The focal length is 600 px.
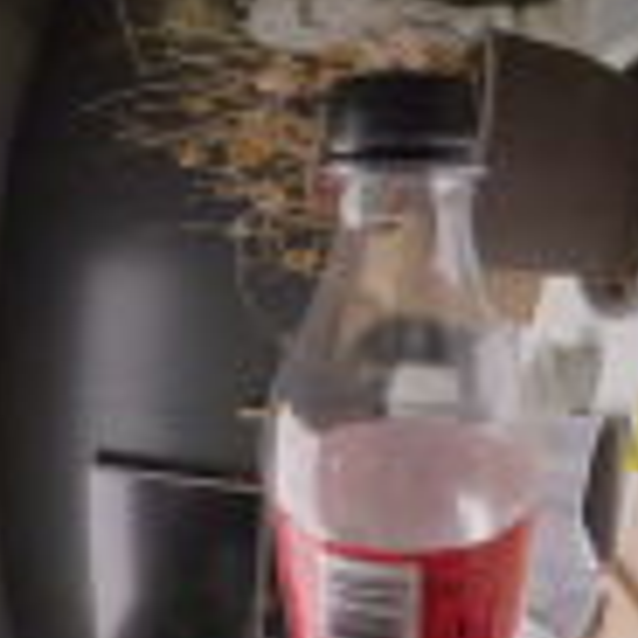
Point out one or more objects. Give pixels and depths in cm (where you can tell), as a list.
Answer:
- dark cup (585, 156): 42.5 cm
- clear bottle (391, 440)

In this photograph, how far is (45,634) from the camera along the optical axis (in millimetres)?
2760

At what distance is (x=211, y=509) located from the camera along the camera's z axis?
2.546 metres

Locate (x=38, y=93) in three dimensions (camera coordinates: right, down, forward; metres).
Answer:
(-1.427, -1.166, 2.642)

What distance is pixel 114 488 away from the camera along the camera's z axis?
101.69 inches

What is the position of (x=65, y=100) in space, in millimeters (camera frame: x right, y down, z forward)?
(-1250, -1092, 2629)

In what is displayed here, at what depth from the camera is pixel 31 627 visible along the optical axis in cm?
276.7

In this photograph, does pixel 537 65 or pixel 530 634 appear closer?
pixel 537 65

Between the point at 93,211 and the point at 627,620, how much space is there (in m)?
2.667

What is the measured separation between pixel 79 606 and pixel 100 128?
235.5cm

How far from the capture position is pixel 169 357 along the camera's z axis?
2.617 m

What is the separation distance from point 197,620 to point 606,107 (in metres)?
2.803

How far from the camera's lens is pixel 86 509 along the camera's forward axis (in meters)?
2.687

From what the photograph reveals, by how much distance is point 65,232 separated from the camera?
8.668ft

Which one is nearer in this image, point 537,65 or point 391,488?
point 391,488

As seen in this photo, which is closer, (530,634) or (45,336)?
(530,634)

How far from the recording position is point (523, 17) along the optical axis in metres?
1.991

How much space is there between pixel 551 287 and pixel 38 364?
253.1 centimetres
